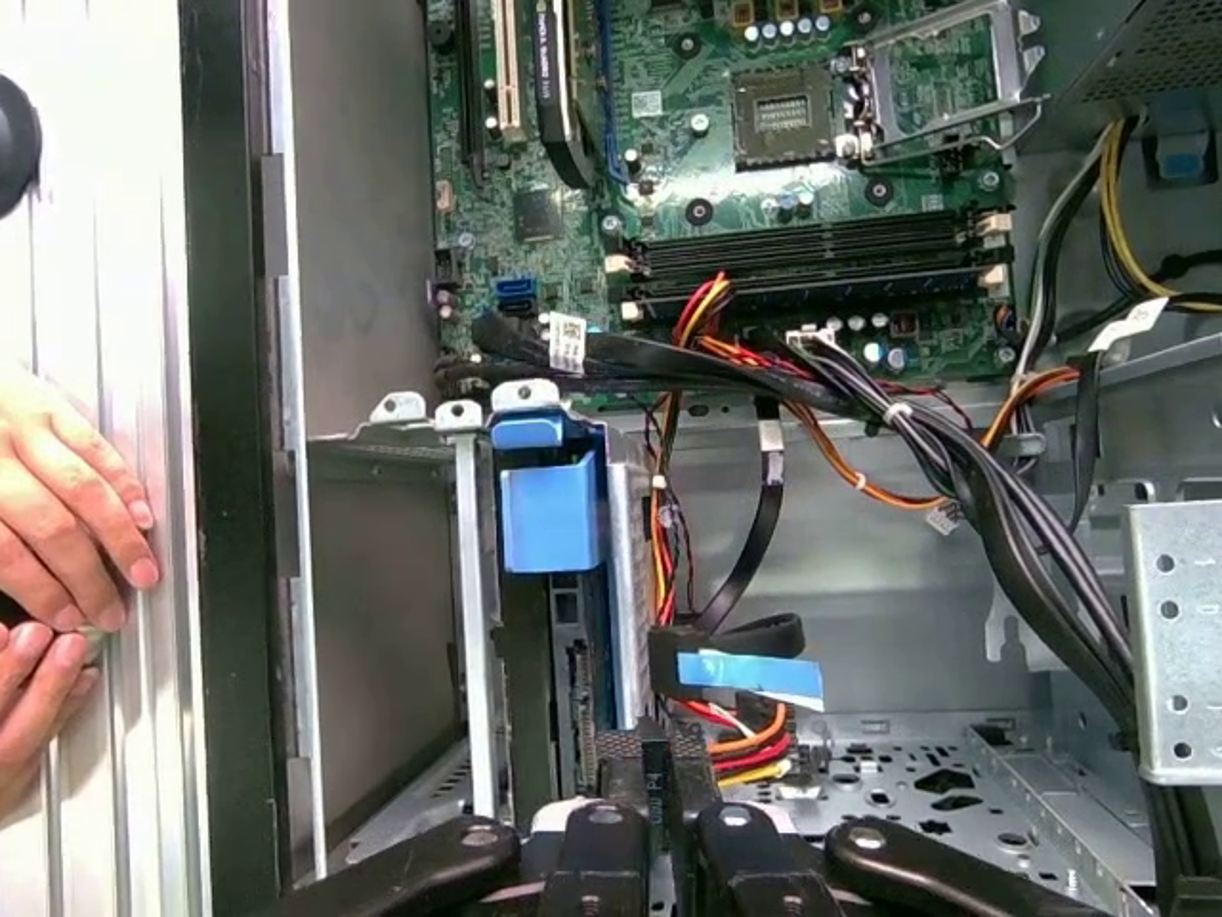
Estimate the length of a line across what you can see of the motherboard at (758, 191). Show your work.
Real span ≈ 24.4 cm
Endpoints: (436, 191), (1009, 191)
Apparent span = 1009 - 436 = 573 px
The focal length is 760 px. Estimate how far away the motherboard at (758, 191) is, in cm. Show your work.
Distance from the camera = focal length × real span / apparent span = 760 × 24.4 / 573 = 32.4 cm
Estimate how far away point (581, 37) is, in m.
0.277
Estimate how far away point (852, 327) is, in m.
0.303
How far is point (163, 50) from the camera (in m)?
0.392
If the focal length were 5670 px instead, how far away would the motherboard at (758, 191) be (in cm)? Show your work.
Distance from the camera = focal length × real span / apparent span = 5670 × 24.4 / 573 = 241.4 cm
